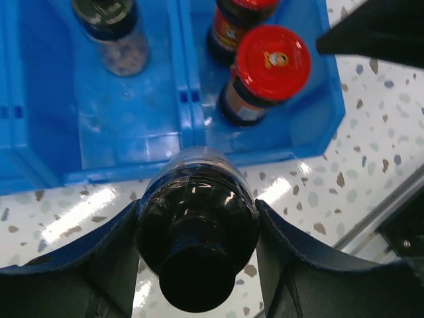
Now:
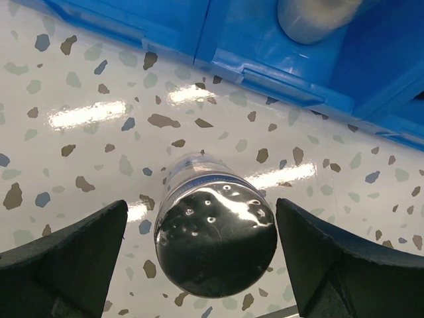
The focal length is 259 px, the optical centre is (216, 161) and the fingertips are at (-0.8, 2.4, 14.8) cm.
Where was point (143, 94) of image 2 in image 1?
[44, 218]
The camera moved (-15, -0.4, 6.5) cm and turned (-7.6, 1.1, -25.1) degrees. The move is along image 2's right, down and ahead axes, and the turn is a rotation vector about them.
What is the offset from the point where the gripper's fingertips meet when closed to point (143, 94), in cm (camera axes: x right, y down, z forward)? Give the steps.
Same point in image 1: (44, 218)
Lens distortion: small
Corrected for the turn = (44, 218) rotated by (7.6, -1.1, 25.1) degrees = (36, 105)
Disparity in x = 36 − 143 = -107 px
Pixels from centre = 36 − 216 = -180 px
Depth = (focal length × move right − pixels from centre × move ahead) / disparity = (259 × (-15) − (-180) × 6.5) / (-107) = (-3885 − (-1170)) / (-107) = -2715 / (-107) = 25.4 cm
Right of the camera = (x − centre x) × depth / focal length = (143 − 216) × 25.4 / 259 = -7.2 cm
Down from the camera = (y − centre y) × depth / focal length = (94 − 161) × 25.4 / 259 = -6.6 cm
From the fingertips = (right, down, depth) − fingertips = (-7.2, -6.6, 25.4) − (-0.8, 2.4, 14.8) = (-6.4, -9.0, 10.6) cm
Between the fingers? no
